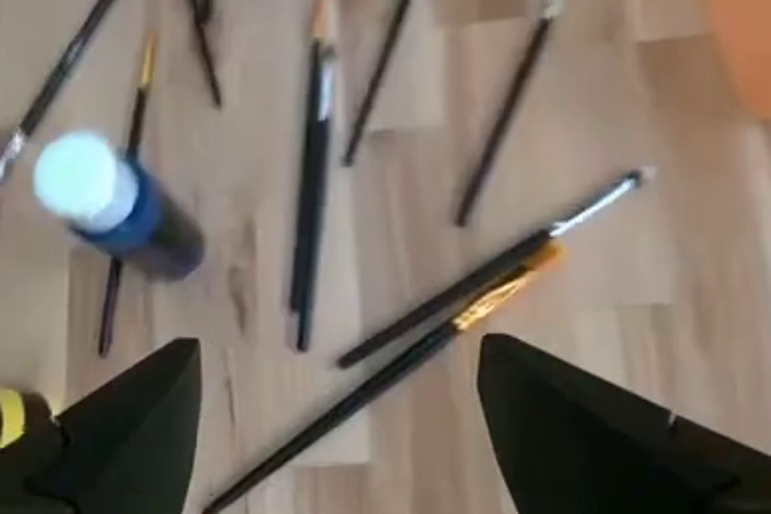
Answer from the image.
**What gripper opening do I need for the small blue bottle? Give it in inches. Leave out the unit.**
1.2

